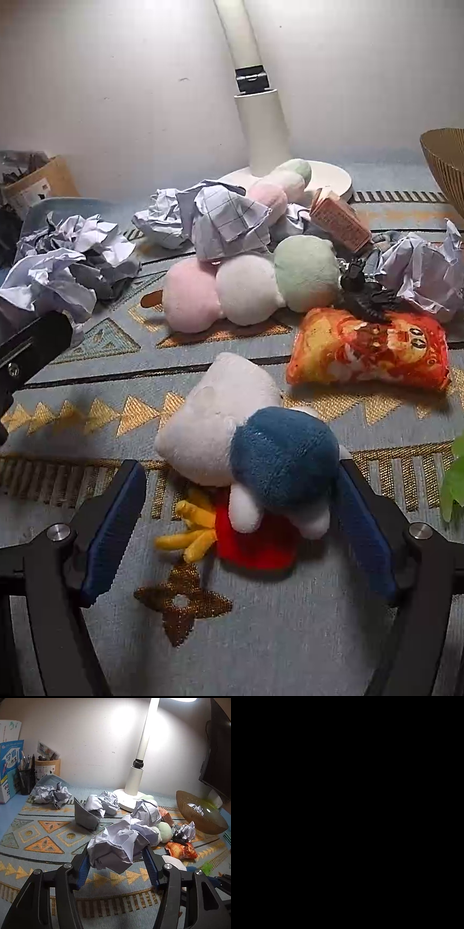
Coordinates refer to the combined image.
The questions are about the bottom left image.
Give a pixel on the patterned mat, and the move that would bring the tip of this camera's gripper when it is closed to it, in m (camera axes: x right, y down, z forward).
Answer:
(47, 840), offset (-0.135, 0.012, 0.049)

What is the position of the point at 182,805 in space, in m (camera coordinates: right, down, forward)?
(0.219, -0.029, 0.311)

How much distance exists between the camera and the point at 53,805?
274 millimetres

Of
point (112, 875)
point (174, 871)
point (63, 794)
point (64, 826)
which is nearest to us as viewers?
point (174, 871)

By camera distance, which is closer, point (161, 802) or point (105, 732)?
point (105, 732)

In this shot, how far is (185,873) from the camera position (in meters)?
0.064

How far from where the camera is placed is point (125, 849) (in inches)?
3.41

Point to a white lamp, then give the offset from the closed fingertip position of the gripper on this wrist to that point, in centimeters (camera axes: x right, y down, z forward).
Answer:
(136, 778), offset (6.9, -16.0, 22.6)

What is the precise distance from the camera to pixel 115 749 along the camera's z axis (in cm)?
35.7

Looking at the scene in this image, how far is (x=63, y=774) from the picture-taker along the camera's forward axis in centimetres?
36.5

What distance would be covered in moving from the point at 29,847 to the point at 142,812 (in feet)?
0.781

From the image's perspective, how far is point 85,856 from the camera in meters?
0.088

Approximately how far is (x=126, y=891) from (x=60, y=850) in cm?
12.9

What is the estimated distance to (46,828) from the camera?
0.664 feet

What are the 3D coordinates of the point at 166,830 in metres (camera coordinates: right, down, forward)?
(0.114, 0.037, 0.223)

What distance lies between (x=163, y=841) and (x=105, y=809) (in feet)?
0.522

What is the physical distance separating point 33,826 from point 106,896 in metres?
0.208

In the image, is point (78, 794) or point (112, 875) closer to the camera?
point (112, 875)

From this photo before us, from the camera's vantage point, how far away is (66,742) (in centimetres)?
30.5

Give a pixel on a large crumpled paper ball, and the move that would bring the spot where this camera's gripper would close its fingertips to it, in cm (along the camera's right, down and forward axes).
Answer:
(120, 843), offset (0.2, -1.2, -3.7)
